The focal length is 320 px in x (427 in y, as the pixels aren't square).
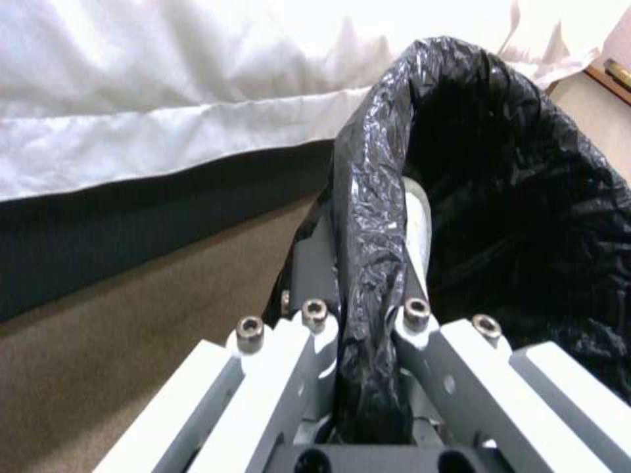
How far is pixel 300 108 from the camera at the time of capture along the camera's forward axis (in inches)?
9.63

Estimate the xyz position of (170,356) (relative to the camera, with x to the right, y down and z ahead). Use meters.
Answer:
(-0.205, 0.133, 0.462)

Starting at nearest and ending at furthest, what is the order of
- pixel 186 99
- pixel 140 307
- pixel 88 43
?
pixel 88 43, pixel 186 99, pixel 140 307

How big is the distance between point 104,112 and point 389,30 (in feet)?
0.673

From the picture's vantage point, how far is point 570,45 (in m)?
0.658

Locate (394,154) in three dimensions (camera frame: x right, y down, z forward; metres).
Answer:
(0.032, -0.024, 0.126)

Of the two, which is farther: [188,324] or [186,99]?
[188,324]

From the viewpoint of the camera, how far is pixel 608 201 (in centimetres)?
17.8

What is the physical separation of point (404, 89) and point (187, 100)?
11.9cm

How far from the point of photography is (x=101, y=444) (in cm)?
37.8

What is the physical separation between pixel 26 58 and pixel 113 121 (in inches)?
1.64

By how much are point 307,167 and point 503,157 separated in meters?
0.248

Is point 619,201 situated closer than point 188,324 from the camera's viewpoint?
Yes

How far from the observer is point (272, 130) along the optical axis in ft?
0.808

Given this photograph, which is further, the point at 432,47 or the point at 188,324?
the point at 188,324

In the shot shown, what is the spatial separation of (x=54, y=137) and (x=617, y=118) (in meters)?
1.102

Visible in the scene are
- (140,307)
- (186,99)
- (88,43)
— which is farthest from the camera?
(140,307)

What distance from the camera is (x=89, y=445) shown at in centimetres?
37.4

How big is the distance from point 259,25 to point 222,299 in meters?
0.416

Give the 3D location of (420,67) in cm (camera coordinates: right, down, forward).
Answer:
(5.1, -5.8, 14.8)

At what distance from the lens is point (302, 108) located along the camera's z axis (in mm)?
246

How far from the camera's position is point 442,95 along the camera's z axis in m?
0.163

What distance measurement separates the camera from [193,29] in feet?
0.525
